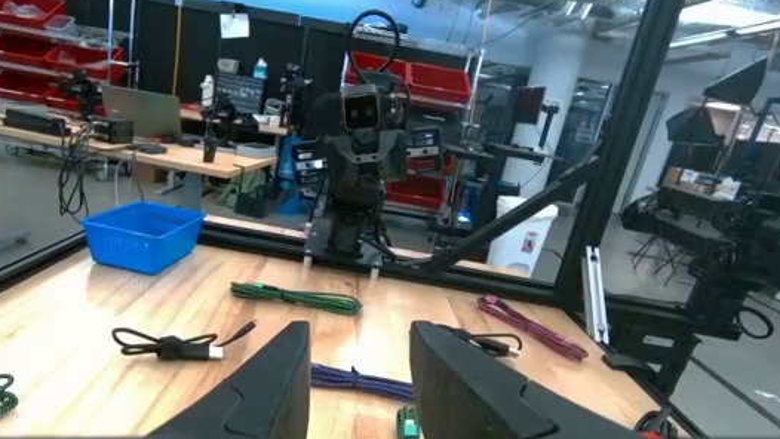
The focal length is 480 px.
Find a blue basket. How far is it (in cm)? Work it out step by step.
Position in the image: (126, 245)
Edges: (84, 225), (193, 247)
Span in pixels = √((193 − 84)² + (247 − 225)²) = 111 px
Real span ≈ 15.1 cm
Distance from the camera = focal length × real span / span in pixels = 480 × 15.1 / 111 = 65.3 cm
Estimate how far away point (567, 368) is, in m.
0.568
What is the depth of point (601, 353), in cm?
62.2
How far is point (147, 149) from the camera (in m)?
1.965
